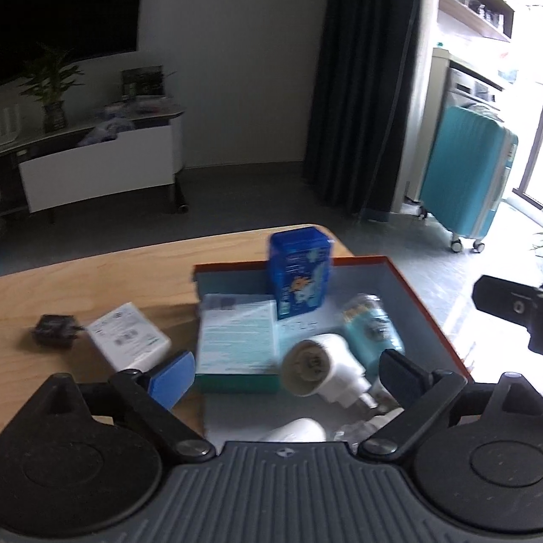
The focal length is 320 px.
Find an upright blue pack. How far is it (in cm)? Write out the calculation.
Position in the image: (300, 273)
Opposite edges: (269, 278), (331, 266)
Apparent size = √((331 - 269)² + (278 - 266)²) = 63 px
True size ≈ 6.3 cm
Depth = focal length · true size / apparent size = 320 · 6.3 / 63 = 32.0 cm
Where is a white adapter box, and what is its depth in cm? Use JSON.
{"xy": [128, 341], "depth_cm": 25.5}
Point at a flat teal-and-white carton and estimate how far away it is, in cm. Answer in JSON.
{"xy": [238, 343], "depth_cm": 26.0}
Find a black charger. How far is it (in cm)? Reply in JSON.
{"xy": [54, 331], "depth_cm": 25.4}
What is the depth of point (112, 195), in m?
1.334
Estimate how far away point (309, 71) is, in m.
1.330
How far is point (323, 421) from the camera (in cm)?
23.8
